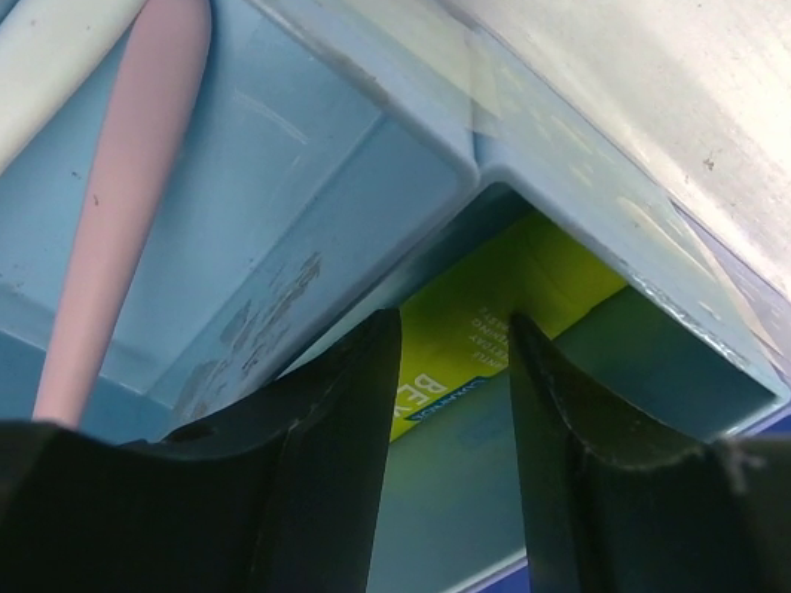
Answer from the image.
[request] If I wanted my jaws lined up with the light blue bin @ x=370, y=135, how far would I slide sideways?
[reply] Left 20 millimeters
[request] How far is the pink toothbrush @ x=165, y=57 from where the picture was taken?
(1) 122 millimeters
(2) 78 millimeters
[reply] 1
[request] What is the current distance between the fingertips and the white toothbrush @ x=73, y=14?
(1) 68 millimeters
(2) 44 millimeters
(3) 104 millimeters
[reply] 3
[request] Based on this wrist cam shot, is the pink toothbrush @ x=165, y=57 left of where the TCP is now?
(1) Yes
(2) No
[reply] 1
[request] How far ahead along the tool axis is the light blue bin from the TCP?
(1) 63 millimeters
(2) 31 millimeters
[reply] 2
